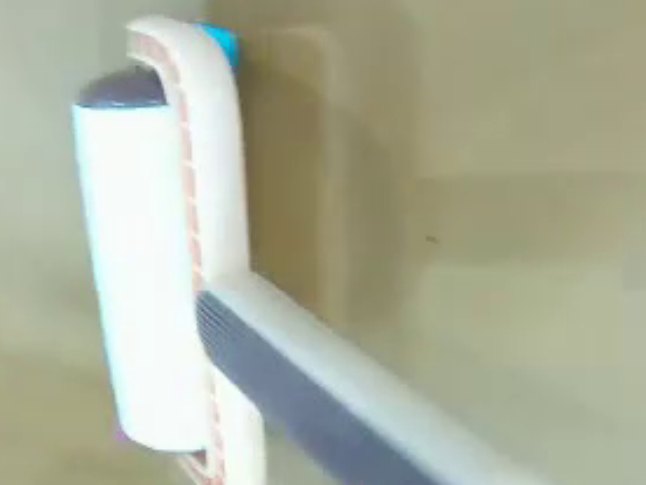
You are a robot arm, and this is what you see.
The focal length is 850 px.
Which has more distance from the camera: the spot at (59, 169) or the spot at (640, 223)? -> the spot at (59, 169)
Where along the depth axis is the spot at (607, 235), counting from the camera? [inches] -> 9.0 inches
Estimate the distance between the camera and the spot at (312, 263). [inches] -> 10.3 inches
Could you check which is nearer to the camera, the spot at (195, 125) or the spot at (235, 22)? -> the spot at (195, 125)
The spot at (473, 294): more than 16 inches from the lens or not? Write 1 for yes and 0 for no. -> 0
Please determine how far apart the spot at (640, 223) and the spot at (473, 294) are. [inches] -> 2.1 inches
